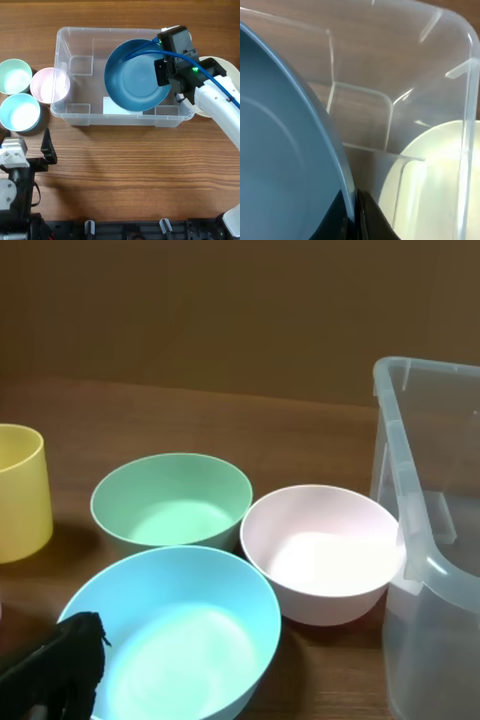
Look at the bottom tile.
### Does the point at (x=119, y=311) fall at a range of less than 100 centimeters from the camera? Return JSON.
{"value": true}

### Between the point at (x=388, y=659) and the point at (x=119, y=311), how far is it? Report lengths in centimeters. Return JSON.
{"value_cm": 53.0}

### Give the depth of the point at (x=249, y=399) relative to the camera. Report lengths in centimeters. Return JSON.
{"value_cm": 61.1}

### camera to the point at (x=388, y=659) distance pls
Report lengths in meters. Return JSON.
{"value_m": 0.262}

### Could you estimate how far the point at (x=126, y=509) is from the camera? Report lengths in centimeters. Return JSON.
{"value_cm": 40.3}

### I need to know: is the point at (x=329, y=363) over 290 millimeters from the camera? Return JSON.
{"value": true}

